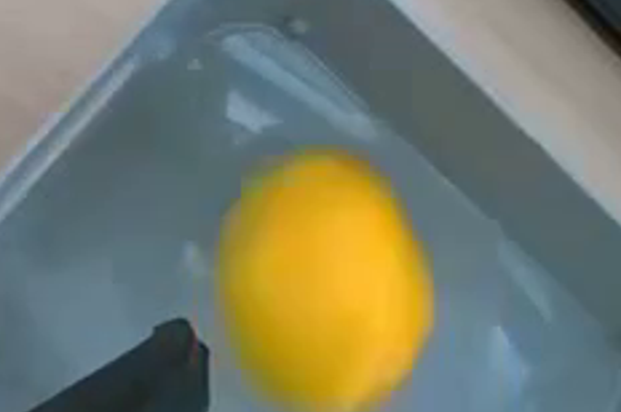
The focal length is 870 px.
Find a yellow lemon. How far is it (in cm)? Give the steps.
Pixel: (327, 287)
Opposite edges: (265, 173), (380, 403)
Size in the image = √((380 − 265)² + (403 − 173)²) = 257 px
Physical size ≈ 6.3 cm
Depth = focal length × physical size / size in the image = 870 × 6.3 / 257 = 21.3 cm
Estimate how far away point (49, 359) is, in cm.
24.0
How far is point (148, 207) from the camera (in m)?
0.240
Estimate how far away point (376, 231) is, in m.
0.212
